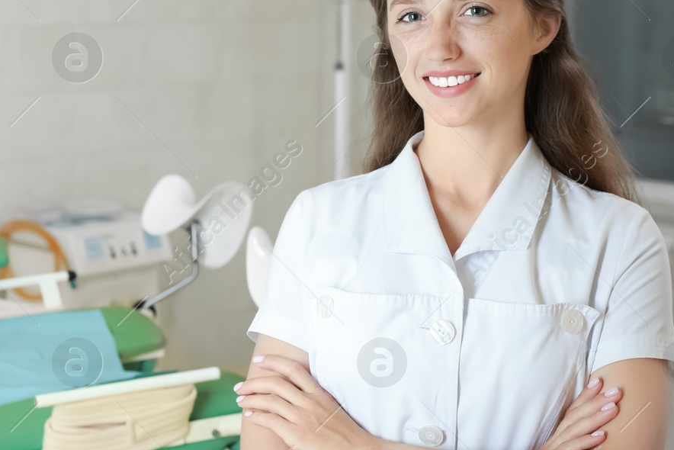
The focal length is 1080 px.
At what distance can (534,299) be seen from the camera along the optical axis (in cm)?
134

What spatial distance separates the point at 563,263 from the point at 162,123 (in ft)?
8.36

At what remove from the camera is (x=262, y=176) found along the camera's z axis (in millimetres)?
4127

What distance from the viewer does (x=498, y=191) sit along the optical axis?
4.59ft

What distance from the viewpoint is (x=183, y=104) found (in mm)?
3784

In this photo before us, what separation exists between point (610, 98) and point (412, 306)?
284 cm

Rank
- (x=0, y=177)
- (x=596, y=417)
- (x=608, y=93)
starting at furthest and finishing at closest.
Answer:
(x=608, y=93), (x=0, y=177), (x=596, y=417)

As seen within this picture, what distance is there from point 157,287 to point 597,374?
7.60 ft

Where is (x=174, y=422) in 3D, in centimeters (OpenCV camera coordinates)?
(-30, 37, 199)

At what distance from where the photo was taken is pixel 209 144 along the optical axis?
3.89 m

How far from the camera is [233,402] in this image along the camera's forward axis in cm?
216

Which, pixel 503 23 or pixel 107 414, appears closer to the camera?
pixel 503 23

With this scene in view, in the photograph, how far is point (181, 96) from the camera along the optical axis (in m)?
3.78

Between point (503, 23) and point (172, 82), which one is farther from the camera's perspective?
point (172, 82)

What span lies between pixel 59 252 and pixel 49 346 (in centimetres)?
84

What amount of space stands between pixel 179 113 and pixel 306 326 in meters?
2.48

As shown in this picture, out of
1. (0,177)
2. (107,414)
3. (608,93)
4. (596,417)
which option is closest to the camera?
(596,417)

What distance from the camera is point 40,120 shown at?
11.0 ft

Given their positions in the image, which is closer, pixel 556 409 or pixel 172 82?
pixel 556 409

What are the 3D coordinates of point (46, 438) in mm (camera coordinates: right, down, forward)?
(-522, 384, 1910)

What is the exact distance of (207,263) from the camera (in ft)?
7.24

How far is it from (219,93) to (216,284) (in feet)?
2.29

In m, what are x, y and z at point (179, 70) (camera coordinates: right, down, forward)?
(-0.55, -0.54, 3.76)
